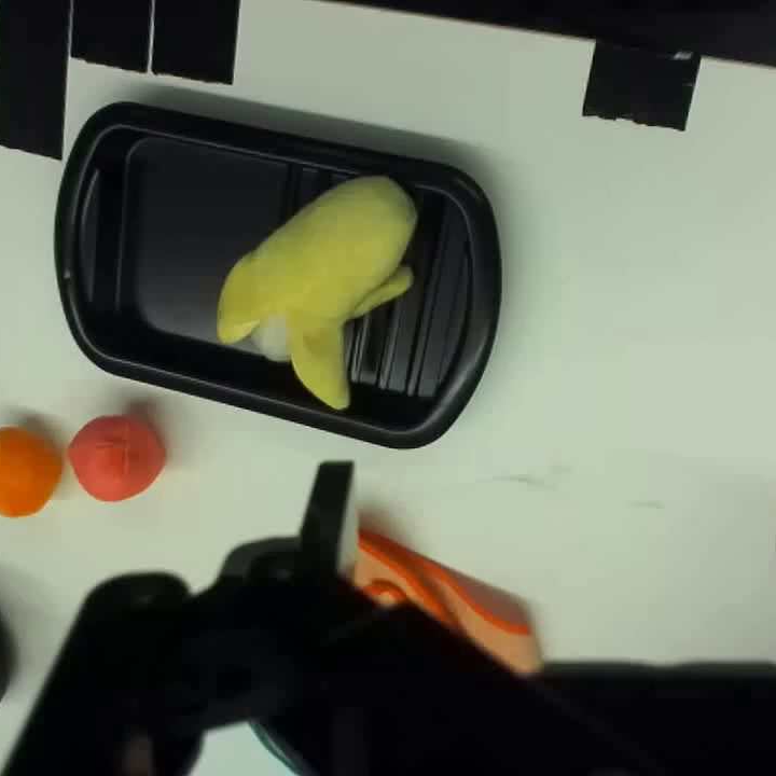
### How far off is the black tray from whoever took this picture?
About 45.0cm

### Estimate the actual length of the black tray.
About 25.4cm

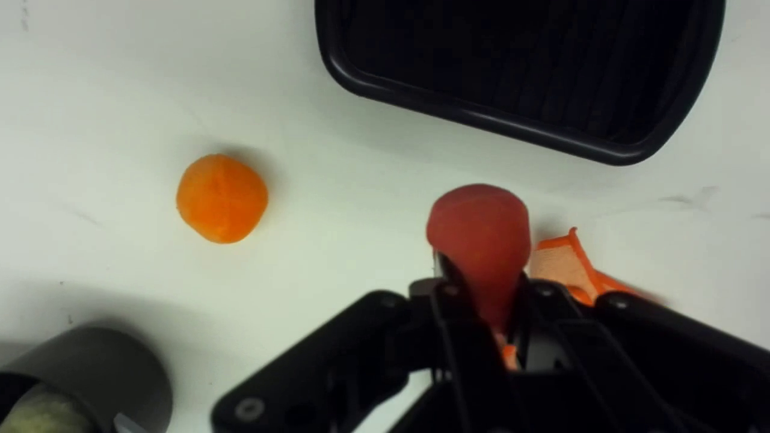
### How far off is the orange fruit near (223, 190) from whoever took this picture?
About 27.6cm

